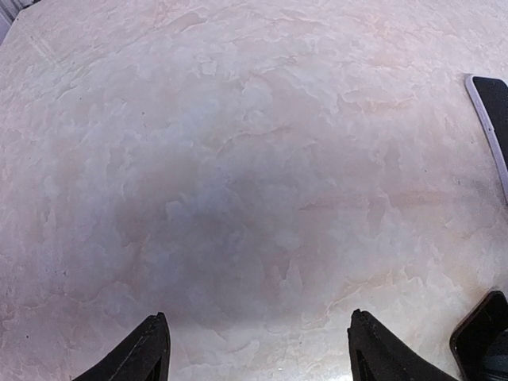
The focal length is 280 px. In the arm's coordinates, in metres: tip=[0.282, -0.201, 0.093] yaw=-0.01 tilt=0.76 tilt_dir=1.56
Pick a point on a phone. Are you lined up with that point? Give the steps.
Phone: at (487, 91)
Going straight down, the gripper lands at: (258, 305)
Error right in the picture ≈ 0.251 m
Error up in the picture ≈ 0.181 m
Picture right, in the arm's axes = (cos(yaw), sin(yaw)) = (cos(-0.01), sin(-0.01)) = (1.000, -0.010)
Picture up, in the arm's axes = (-sin(yaw), cos(yaw)) = (0.010, 1.000)
Move = error right × picture right + error up × picture up = 0.251 × (1.000, -0.010) + 0.181 × (0.010, 1.000) = (0.253, 0.178) m
New position = tip + move = (0.282, -0.201) + (0.253, 0.178) = (0.535, -0.023) m
Length of the move = √(0.253² + 0.178²) = 0.309 m
Lined up (within 0.02 m)? 0.309 ≥ 0.02, so no
